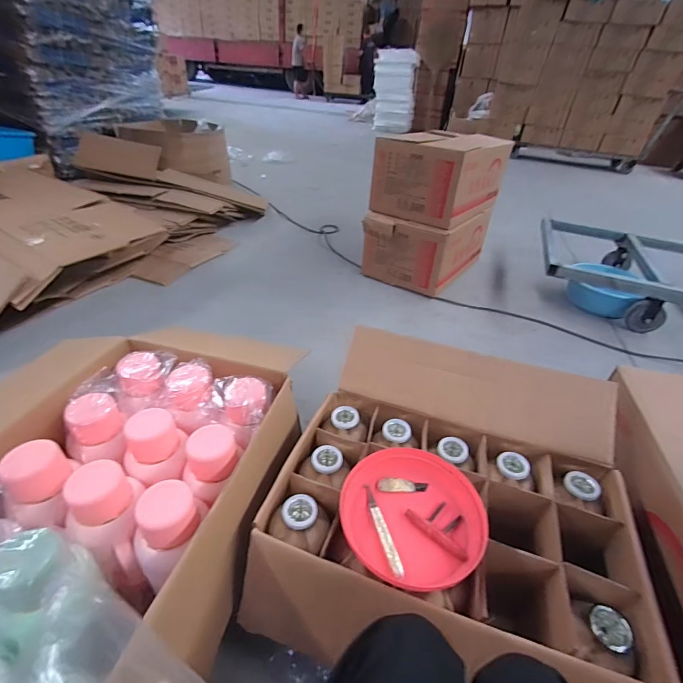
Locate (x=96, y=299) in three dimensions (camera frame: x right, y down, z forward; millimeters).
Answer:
(-971, -165, 1485)

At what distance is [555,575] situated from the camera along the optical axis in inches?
22.96

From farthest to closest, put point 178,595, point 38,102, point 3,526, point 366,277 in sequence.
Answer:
1. point 38,102
2. point 366,277
3. point 3,526
4. point 178,595

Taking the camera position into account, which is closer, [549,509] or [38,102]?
[549,509]

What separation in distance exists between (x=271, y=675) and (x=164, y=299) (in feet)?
4.591

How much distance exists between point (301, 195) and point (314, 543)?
8.359 feet

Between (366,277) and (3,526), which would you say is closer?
(3,526)

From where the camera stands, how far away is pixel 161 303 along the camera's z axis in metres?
1.603

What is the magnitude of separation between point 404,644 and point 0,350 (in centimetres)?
146.1

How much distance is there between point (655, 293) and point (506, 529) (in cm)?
128.7

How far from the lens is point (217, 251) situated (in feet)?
6.450

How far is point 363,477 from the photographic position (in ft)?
2.196

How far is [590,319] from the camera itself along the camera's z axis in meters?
1.762

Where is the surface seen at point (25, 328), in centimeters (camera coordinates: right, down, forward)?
(-107.5, -4.6, 127.5)

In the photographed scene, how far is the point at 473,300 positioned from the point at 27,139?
2.408 m

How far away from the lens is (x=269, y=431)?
2.389 feet

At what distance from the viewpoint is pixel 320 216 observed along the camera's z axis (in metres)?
2.466

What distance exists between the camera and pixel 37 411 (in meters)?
0.758

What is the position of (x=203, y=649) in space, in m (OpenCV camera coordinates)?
(-0.207, 0.461, 0.561)

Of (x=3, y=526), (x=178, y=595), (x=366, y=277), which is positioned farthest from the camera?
(x=366, y=277)

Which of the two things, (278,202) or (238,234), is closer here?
(238,234)

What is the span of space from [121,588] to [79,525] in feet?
0.468

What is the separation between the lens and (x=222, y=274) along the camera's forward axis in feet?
6.075
